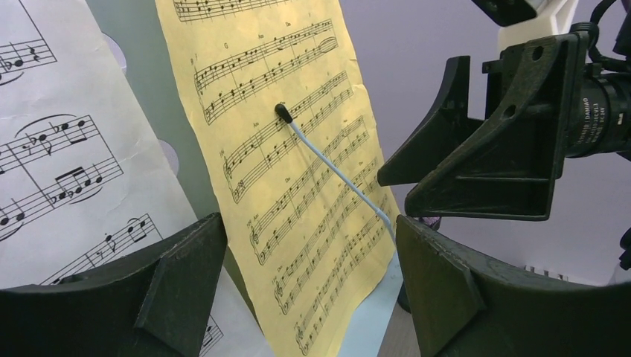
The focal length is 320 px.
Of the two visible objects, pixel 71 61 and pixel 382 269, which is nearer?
pixel 71 61

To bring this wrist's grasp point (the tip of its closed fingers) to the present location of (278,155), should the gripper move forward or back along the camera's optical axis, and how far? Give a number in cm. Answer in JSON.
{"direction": "forward", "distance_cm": 4.5}

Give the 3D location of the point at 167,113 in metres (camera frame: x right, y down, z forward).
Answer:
(-0.064, -0.029, 0.137)

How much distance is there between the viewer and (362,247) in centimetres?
27.9

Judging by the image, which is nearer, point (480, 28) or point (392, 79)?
point (480, 28)

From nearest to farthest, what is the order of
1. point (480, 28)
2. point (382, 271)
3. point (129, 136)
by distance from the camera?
point (129, 136), point (382, 271), point (480, 28)

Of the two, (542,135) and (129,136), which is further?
(542,135)

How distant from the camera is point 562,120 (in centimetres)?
17.0

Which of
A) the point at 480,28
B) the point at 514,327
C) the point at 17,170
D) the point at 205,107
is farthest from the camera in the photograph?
the point at 480,28

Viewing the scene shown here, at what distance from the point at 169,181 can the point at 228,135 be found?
0.130 ft

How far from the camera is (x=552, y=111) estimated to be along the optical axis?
17.2 centimetres

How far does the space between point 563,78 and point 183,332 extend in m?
0.208

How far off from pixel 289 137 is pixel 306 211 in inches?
2.04

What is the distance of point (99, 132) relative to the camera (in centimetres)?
10.7

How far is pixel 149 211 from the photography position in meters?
0.121

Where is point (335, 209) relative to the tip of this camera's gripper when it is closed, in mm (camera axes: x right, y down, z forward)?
(19, 5, 105)

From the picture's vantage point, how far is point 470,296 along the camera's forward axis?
0.077 meters

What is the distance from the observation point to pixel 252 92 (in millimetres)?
177

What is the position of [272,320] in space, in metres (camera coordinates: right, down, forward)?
(-0.025, 0.082, 0.187)

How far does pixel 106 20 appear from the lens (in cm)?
11.9

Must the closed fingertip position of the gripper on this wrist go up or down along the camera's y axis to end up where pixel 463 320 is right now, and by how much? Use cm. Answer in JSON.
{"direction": "down", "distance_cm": 1.8}

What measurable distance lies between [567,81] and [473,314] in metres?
0.153

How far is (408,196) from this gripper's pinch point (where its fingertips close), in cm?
7.7

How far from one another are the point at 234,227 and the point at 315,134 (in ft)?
0.330

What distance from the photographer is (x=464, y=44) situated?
2.013 ft

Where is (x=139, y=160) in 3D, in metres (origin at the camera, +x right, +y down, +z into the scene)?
(-0.065, -0.007, 0.117)

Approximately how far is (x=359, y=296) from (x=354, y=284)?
0.013m
